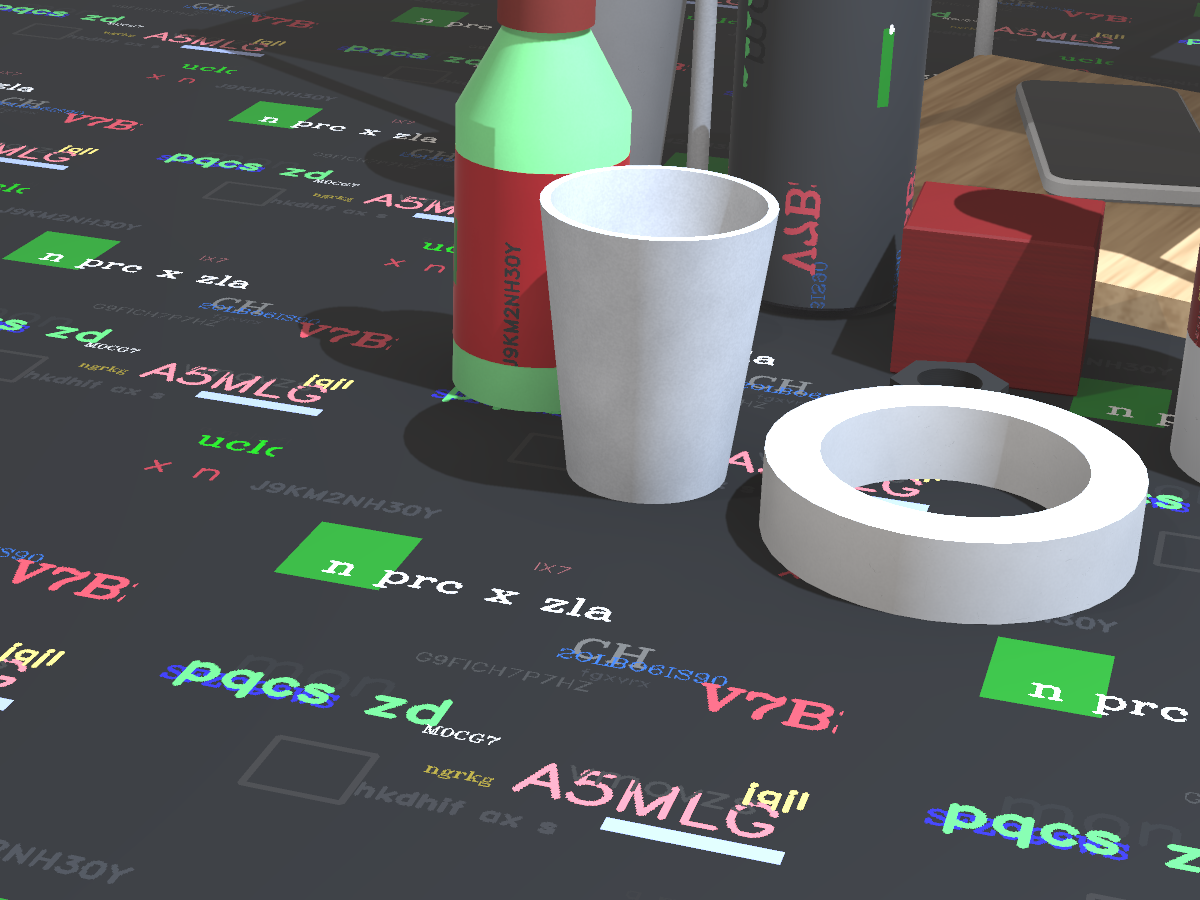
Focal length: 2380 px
For the cup seen at (653, 322), the width is 5.7cm.
Lengthwise, the cup seen at (653, 322) comes in at around 10.1cm.
Out of the phone and the bottle seen at (503, 166), closest to the camera is the bottle.
